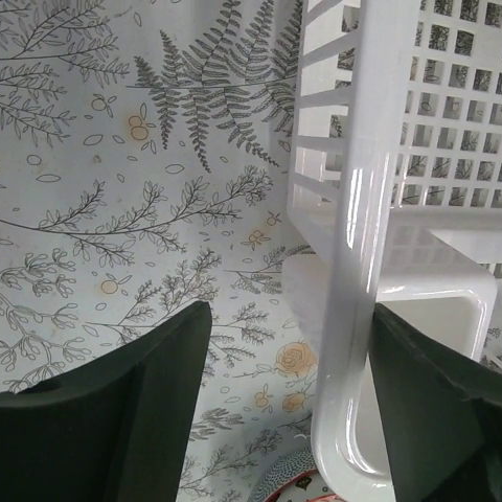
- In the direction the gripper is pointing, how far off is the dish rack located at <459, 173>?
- 15.4 centimetres.
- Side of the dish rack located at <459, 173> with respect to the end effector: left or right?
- Right.
